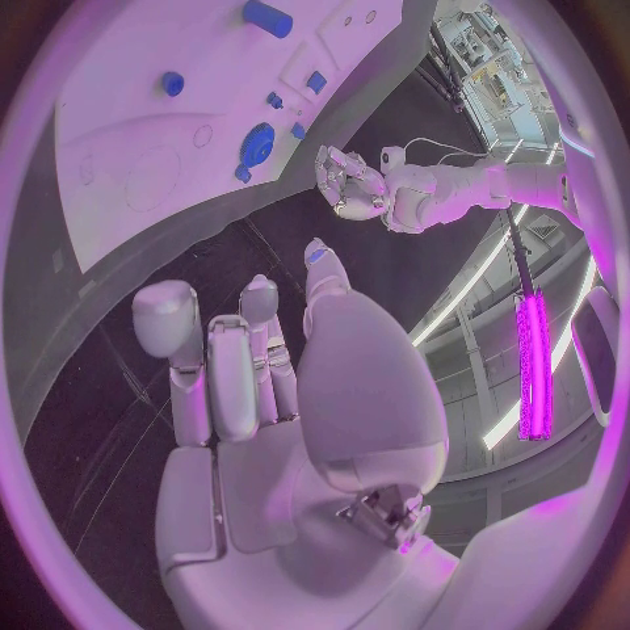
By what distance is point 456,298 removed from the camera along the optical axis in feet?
6.00

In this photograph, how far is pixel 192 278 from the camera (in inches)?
23.72

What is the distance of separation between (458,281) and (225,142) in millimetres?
2944

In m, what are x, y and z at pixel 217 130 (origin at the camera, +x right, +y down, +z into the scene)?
(-0.101, -0.162, 0.138)

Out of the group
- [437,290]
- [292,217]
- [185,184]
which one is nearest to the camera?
[185,184]

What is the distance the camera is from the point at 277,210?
76.8 cm

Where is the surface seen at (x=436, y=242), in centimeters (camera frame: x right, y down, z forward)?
(78.5, -36.0, 89.3)

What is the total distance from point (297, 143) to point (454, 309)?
2691 millimetres

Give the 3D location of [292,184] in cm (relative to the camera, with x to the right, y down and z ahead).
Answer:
(-5.3, -32.1, 48.6)

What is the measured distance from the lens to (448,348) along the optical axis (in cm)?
221.7

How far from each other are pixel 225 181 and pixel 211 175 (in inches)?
1.48

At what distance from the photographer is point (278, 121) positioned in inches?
8.14

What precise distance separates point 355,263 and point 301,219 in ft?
1.11

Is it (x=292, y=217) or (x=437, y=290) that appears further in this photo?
(x=437, y=290)

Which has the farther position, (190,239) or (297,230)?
(297,230)

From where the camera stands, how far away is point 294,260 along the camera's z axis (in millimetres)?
876

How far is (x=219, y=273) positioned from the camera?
688 mm

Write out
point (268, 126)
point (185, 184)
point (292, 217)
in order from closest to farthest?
point (185, 184) → point (268, 126) → point (292, 217)

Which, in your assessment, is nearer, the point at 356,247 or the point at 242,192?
the point at 242,192

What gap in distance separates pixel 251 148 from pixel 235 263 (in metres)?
0.60

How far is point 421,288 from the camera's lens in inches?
40.07

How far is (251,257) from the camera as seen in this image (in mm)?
796

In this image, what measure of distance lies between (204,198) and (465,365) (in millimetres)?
3087
